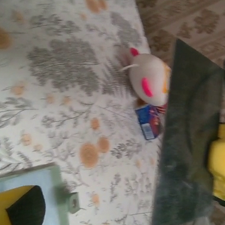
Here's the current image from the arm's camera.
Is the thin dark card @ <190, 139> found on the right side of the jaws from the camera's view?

yes

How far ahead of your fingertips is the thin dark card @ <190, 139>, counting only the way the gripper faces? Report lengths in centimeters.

Estimated 2.7 centimeters.

